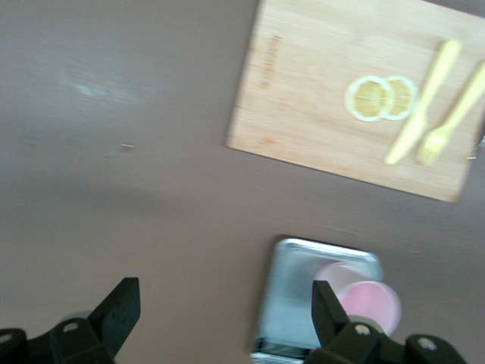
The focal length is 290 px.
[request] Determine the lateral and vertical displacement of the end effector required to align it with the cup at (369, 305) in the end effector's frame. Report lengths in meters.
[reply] Right 0.154 m, then down 0.092 m
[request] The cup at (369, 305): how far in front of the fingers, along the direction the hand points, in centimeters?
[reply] 16.7 cm
